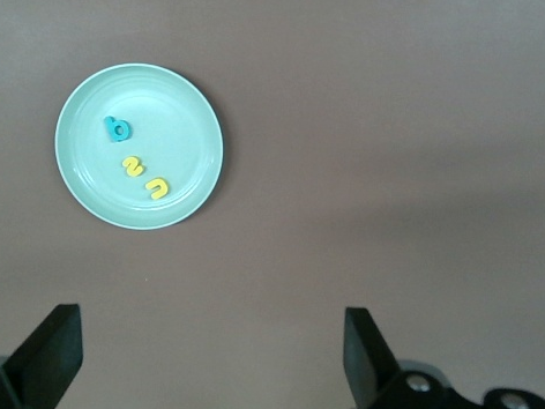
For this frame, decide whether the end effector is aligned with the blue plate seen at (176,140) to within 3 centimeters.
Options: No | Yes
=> No
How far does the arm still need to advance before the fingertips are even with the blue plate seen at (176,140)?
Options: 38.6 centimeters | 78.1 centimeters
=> 38.6 centimeters
